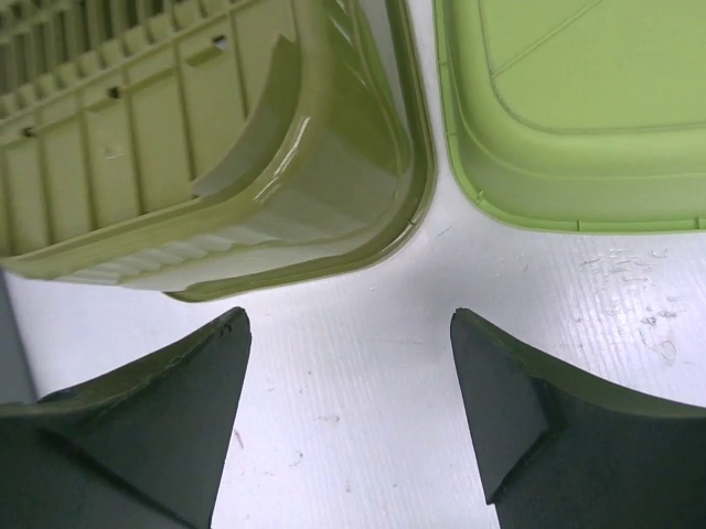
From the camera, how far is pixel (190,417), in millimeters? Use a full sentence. The distance from the camera to pixel (190,417) is 97 millimeters.
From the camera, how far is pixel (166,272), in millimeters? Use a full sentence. The distance from the camera to pixel (166,272) is 252 millimeters.
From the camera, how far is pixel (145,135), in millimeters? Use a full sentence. The distance from the camera to pixel (145,135) is 201 millimeters.
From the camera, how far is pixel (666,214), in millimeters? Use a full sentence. The distance from the camera to pixel (666,214) is 229 millimeters.
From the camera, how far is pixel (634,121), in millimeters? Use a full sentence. The distance from the camera to pixel (634,121) is 185 millimeters.
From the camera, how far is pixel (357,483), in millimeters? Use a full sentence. The distance from the camera to pixel (357,483) is 304 millimeters.
